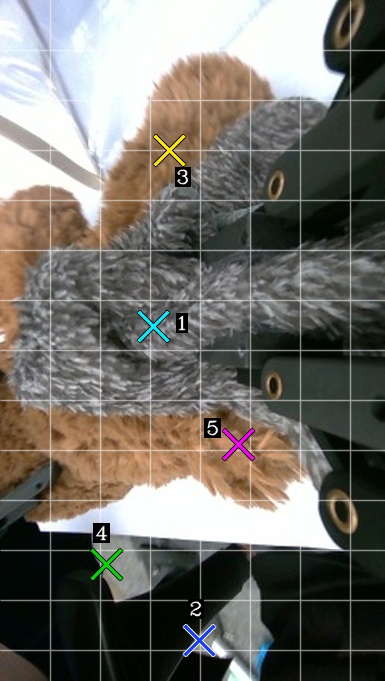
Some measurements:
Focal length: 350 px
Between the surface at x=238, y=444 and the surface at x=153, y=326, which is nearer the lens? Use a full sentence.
Looking at the surface at x=153, y=326 and the surface at x=238, y=444, the camera sits closer to the surface at x=153, y=326.
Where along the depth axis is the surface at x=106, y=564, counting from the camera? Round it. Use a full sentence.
From the lens, the surface at x=106, y=564 is about 62in away.
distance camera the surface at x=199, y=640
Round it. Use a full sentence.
Relative to the camera, the surface at x=199, y=640 sits at a depth of 49in.
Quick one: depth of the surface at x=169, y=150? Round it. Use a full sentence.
The estimated depth of the surface at x=169, y=150 from the camera is 6in.
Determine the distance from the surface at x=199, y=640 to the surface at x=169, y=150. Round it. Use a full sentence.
Measured in 3D, the distance from the surface at x=199, y=640 to the surface at x=169, y=150 is 63in.
